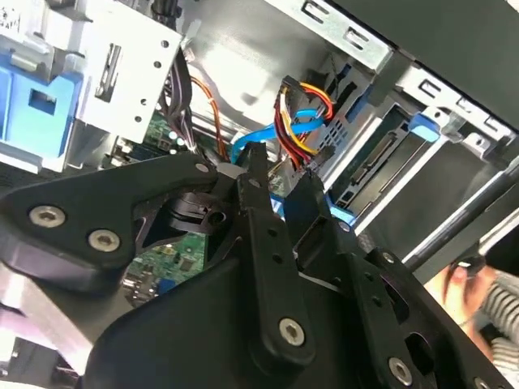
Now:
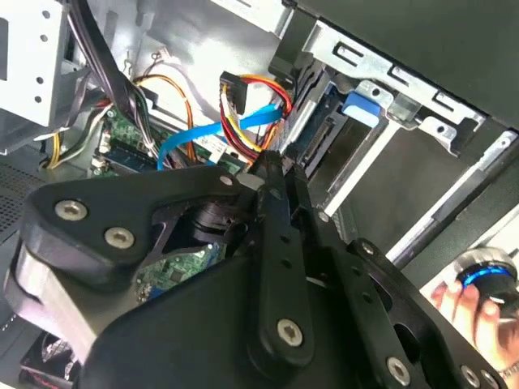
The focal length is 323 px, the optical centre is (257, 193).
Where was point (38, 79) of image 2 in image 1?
[142, 100]
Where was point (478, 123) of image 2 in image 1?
[511, 139]
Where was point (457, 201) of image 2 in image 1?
[486, 196]
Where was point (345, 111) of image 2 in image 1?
[412, 129]
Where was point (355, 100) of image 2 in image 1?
[420, 121]
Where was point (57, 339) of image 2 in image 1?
hidden
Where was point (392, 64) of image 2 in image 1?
[460, 96]
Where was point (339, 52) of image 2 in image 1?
[423, 87]
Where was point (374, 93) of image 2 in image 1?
[435, 115]
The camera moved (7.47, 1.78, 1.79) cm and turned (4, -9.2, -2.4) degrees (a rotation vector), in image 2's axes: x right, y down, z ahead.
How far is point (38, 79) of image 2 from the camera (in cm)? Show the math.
Same point in image 1: (142, 100)
Lens distortion: small
With the camera's turn undone = (142, 100) rotated by (-4, 9.2, 2.4) degrees = (202, 124)
Shift in x = 202 − 38 = 164 px
Pixels from centre = 202 − 257 = -55 px
Depth = (focal length × move right − pixels from centre × move ahead) ÷ shift = (323 × 7.47 − (-55) × 1.79) ÷ 164 = (2412.81 − (-98.45)) ÷ 164 = 2511.26 ÷ 164 = 15.3 cm
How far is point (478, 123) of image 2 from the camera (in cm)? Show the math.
Same point in image 1: (511, 139)
Lens distortion: small
With the camera's turn undone = (511, 139) rotated by (-4, 9.2, 2.4) degrees = (607, 169)
Shift in x = 607 − 478 = 129 px
Pixels from centre = 607 − 257 = 350 px
Depth = (focal length × move right − pixels from centre × move ahead) ÷ shift = (323 × 7.47 − 350 × 1.79) ÷ 129 = (2412.81 − 626.5) ÷ 129 = 1786.31 ÷ 129 = 13.8 cm
